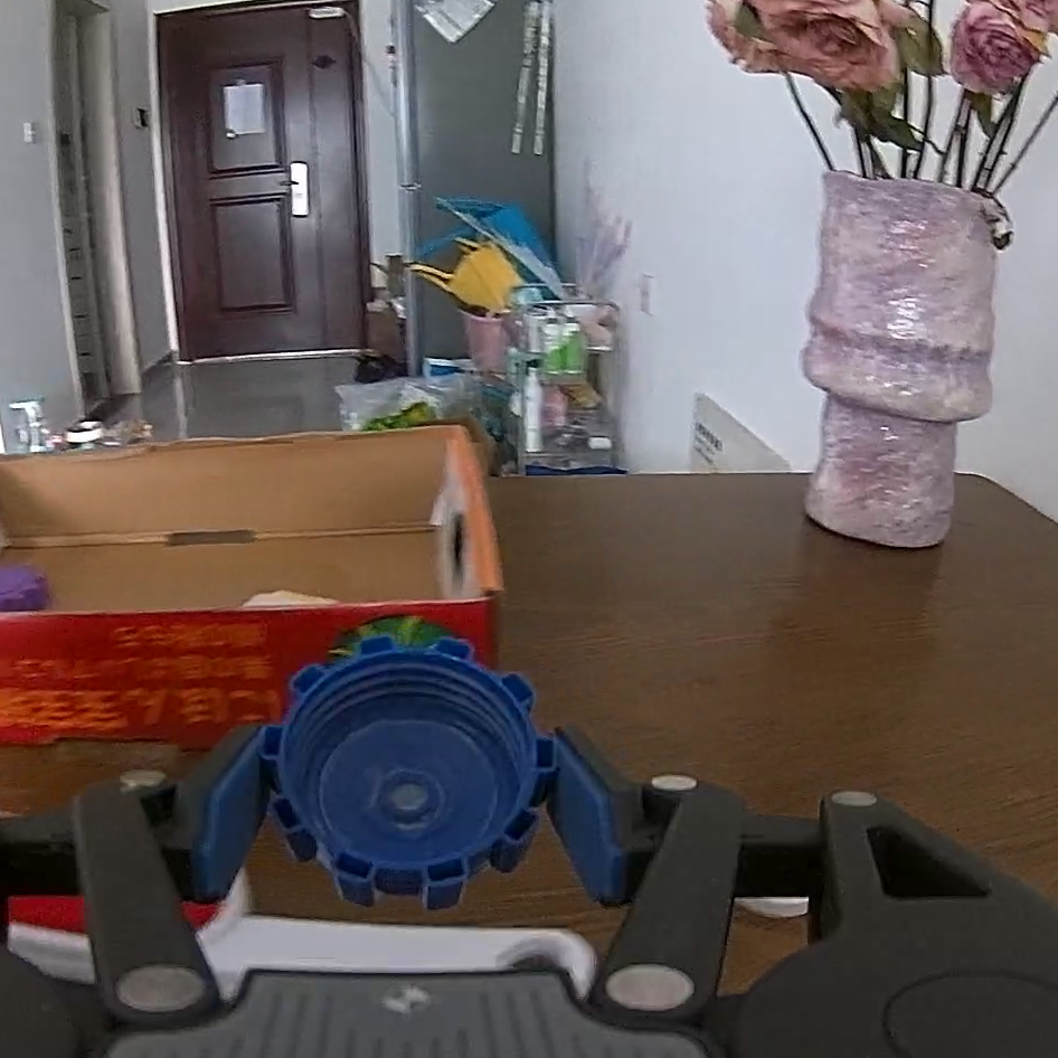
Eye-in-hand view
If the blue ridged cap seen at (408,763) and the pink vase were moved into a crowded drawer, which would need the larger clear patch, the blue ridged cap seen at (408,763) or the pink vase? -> the pink vase
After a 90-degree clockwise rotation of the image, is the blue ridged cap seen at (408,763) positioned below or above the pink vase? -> above
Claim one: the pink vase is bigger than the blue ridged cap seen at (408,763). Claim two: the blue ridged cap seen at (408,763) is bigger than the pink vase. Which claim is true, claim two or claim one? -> claim one
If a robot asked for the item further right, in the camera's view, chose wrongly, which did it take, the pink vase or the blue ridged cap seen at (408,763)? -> the blue ridged cap
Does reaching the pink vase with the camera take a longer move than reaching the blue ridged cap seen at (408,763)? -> yes
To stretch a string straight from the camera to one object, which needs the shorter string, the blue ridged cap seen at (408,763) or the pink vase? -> the blue ridged cap
